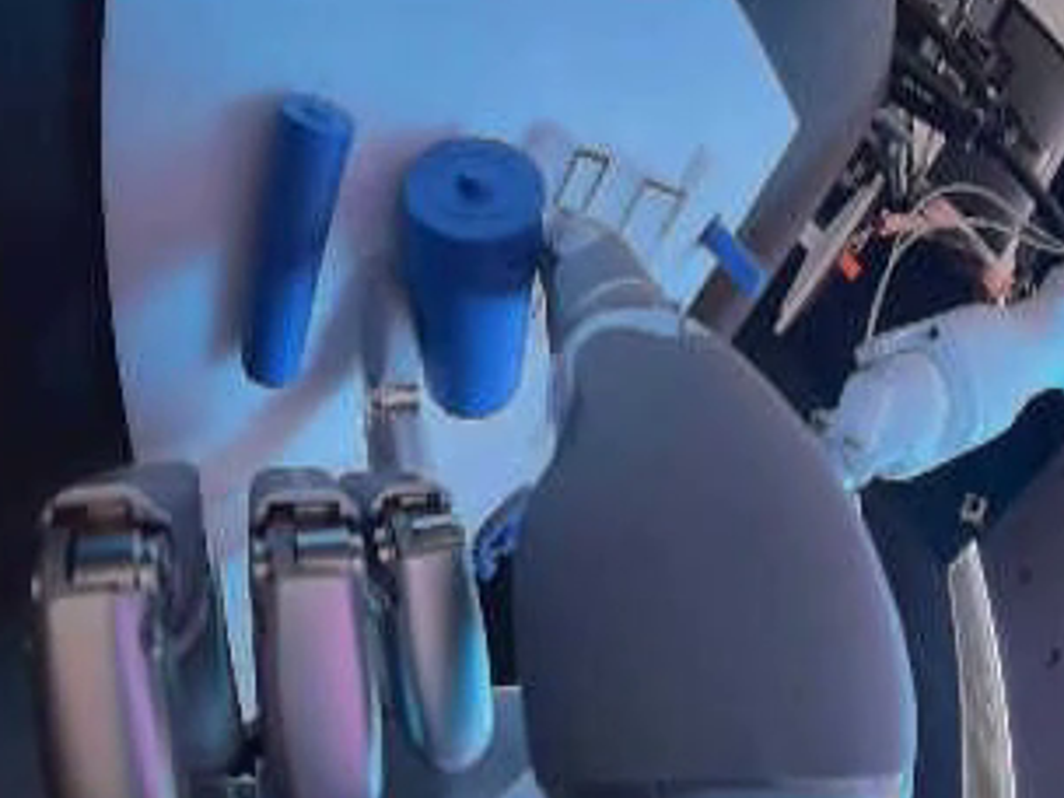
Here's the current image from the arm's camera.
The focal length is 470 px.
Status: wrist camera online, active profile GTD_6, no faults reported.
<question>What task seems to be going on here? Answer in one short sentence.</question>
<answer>A robot hand seems to be reaching for or handling objects on a table.</answer>
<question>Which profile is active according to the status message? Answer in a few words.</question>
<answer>GTD_6</answer>
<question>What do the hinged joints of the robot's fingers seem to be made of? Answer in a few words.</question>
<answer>Shiny metal</answer>
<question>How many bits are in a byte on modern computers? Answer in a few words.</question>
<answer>Eight bits</answer>
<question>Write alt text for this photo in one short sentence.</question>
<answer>A robotic hand with metallic fingers hovers over a pale table holding blue cylinders and small metal wire pieces.</answer>
